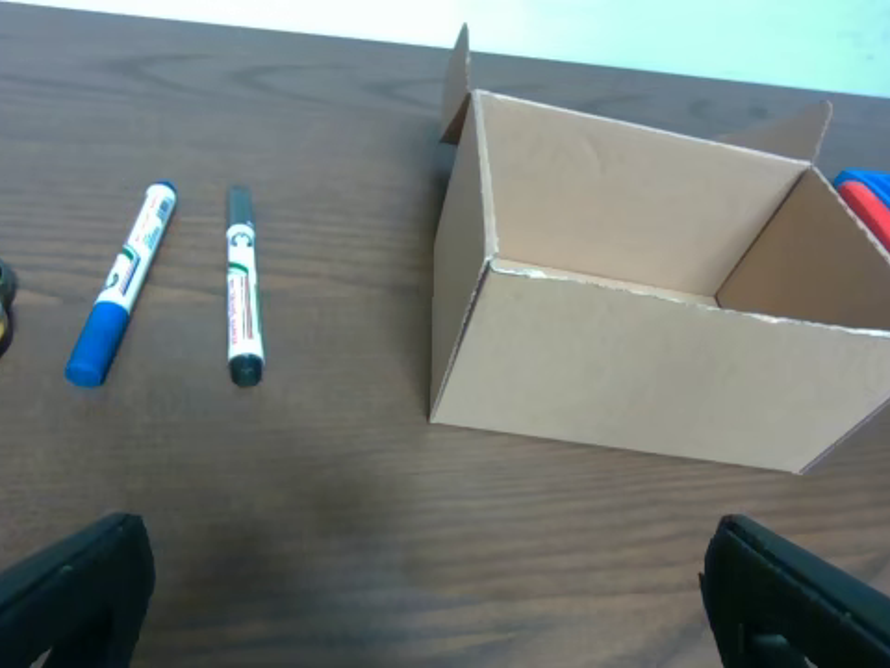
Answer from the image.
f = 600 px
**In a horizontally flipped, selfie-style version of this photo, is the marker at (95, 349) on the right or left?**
Right

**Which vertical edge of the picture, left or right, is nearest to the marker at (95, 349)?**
Left

